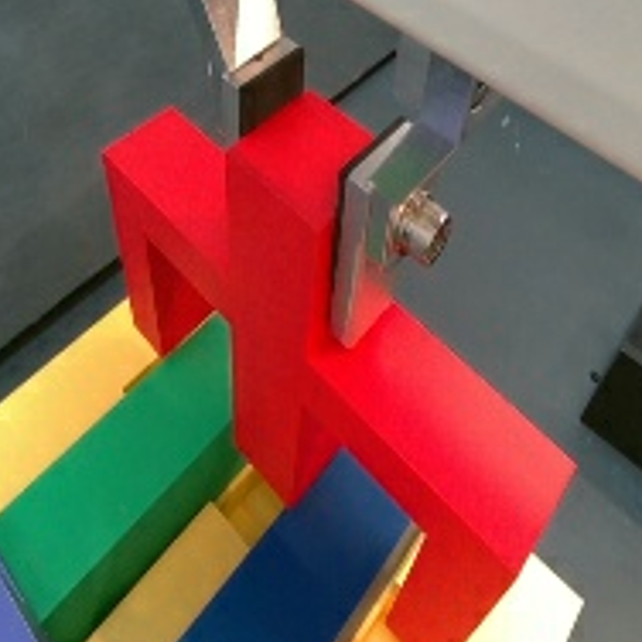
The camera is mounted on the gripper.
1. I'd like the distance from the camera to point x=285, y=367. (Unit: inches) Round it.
It's 6 inches away.
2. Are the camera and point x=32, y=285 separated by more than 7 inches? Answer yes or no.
yes
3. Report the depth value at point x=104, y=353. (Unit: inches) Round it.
Its depth is about 10 inches.
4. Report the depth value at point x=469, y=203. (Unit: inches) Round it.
Roughly 17 inches.
